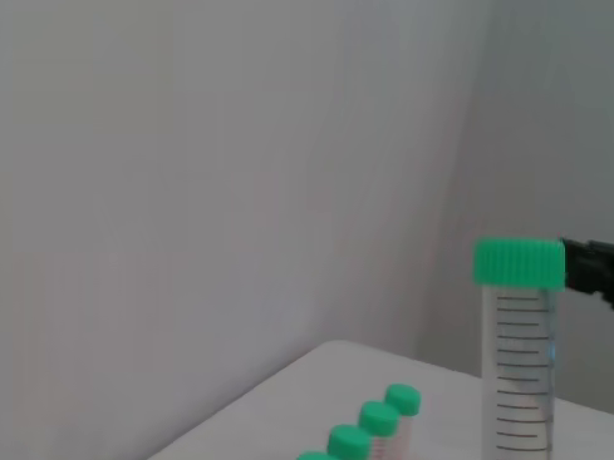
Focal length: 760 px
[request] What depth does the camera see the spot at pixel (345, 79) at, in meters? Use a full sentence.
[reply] The z-distance from the camera to the spot at pixel (345, 79) is 0.729 m.
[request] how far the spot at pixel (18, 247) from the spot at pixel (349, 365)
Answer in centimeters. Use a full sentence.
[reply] The segment joining the spot at pixel (18, 247) and the spot at pixel (349, 365) has a length of 44.0 cm.
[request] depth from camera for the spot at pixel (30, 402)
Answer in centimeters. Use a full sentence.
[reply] In this image, the depth of the spot at pixel (30, 402) is roughly 46.5 cm.
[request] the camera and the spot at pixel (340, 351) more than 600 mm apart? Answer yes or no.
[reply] Yes
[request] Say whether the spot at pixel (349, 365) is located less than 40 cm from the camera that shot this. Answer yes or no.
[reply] No
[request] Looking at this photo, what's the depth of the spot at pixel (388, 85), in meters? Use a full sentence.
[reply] Along the camera's viewing axis, the spot at pixel (388, 85) is 0.821 m out.
